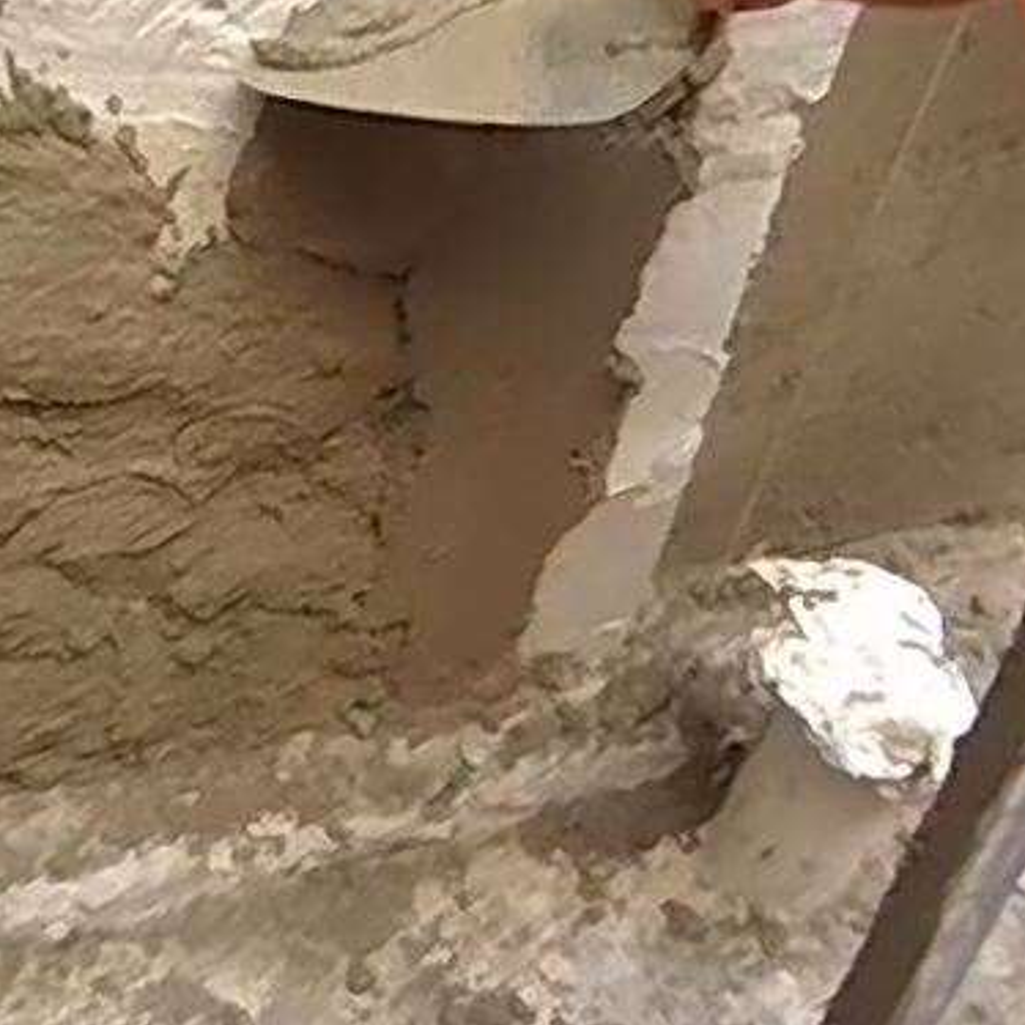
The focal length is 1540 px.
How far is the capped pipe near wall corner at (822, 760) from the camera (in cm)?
92.1
